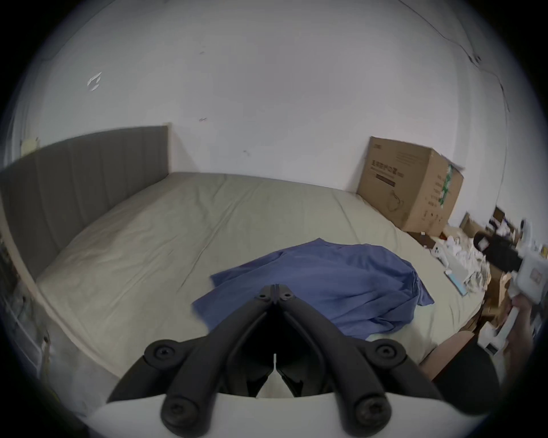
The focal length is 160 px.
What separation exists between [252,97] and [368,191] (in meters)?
1.089

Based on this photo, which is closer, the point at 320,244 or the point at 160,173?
the point at 320,244

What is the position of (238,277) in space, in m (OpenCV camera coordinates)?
(-0.075, 0.123, 0.326)

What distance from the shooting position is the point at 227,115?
0.943m

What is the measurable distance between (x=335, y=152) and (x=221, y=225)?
1.032 metres

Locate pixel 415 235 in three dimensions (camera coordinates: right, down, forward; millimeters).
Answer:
(846, 92, 724)

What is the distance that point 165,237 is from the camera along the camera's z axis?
410 millimetres

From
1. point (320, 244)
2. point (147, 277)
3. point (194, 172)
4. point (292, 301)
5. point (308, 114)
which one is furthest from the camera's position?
point (194, 172)

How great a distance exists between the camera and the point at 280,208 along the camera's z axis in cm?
70.4

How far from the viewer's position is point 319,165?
1.165m

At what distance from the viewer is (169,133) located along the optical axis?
940mm

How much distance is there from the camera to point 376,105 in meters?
0.917

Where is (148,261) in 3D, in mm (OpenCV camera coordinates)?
(-316, 106, 320)

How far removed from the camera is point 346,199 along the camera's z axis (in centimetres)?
102.4

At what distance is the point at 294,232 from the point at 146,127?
0.983 meters

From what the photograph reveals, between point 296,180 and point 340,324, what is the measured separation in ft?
3.565

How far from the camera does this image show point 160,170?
0.885 metres

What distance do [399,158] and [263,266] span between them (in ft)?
3.405

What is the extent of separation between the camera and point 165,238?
0.411 metres

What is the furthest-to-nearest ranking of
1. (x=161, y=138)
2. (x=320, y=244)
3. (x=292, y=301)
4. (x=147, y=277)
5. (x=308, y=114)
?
(x=308, y=114)
(x=161, y=138)
(x=320, y=244)
(x=147, y=277)
(x=292, y=301)

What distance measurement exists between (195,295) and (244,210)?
16.33 inches

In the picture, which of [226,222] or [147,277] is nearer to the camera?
[147,277]

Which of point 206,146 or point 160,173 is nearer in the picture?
point 160,173
